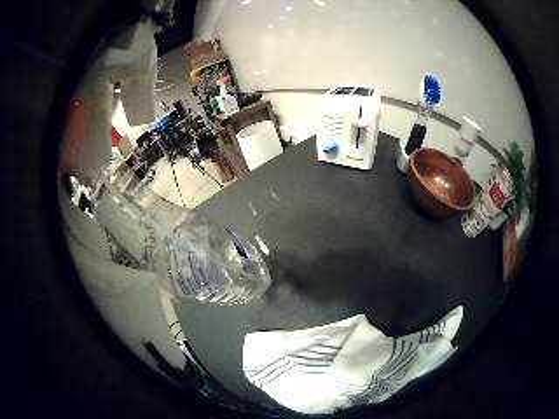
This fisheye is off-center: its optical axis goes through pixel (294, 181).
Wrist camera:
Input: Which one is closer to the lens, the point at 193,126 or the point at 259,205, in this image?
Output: point at 259,205
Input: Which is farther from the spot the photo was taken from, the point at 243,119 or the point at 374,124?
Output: point at 243,119
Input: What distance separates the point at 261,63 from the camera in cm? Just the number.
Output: 84.5
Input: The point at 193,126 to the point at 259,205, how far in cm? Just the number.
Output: 437.3
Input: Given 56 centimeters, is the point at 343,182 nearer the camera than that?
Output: Yes.
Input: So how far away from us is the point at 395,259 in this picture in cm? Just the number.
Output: 17.1
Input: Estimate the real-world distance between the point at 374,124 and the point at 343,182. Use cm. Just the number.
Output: 15.6
